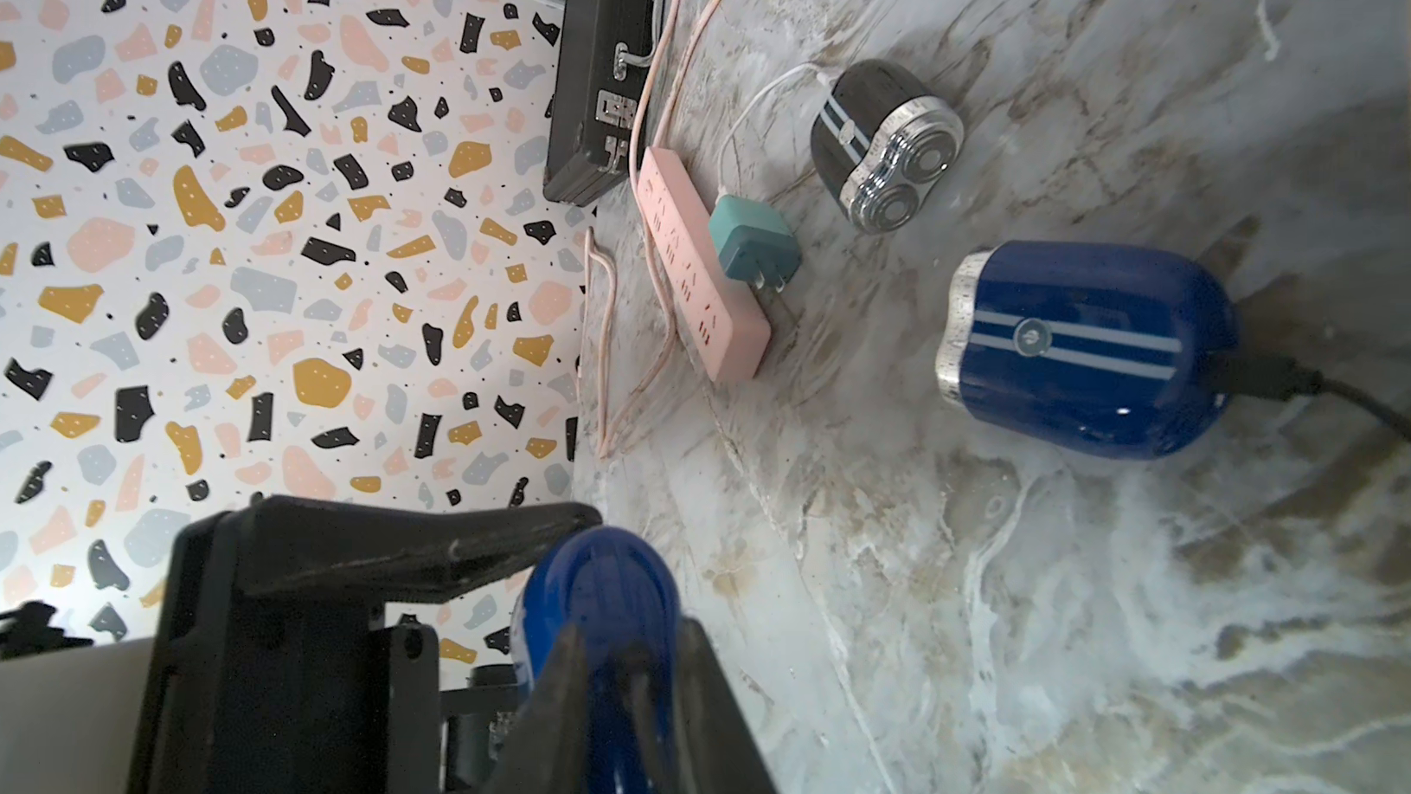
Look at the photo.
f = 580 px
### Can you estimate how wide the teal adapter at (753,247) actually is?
2.2 inches, roughly.

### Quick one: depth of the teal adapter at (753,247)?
Maybe 12.5 inches.

